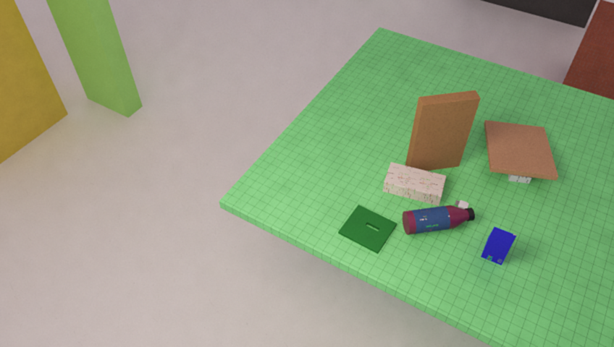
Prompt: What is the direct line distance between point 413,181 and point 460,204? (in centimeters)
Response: 12.3

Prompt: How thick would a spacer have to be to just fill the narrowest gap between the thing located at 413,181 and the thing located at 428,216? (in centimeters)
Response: 2.7

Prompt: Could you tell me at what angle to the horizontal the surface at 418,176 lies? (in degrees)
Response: 0

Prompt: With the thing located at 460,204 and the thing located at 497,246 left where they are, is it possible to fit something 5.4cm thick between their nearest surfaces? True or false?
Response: True.

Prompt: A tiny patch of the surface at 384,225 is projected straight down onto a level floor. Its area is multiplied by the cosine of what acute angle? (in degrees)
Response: 0

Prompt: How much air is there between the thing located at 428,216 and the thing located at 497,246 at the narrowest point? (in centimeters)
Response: 4.8

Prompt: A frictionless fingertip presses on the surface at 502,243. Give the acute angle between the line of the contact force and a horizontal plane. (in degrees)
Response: 0

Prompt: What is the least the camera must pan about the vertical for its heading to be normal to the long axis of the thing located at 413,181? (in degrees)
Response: 20

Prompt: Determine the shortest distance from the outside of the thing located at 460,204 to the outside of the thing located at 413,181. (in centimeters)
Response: 3.5

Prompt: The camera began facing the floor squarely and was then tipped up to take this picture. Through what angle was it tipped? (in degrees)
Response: 42

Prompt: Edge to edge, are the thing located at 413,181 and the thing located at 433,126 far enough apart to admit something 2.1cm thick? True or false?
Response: False.

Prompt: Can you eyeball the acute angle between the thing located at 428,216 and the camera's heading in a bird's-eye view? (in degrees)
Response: 81

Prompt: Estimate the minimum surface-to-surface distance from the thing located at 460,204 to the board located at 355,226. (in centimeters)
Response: 15.4

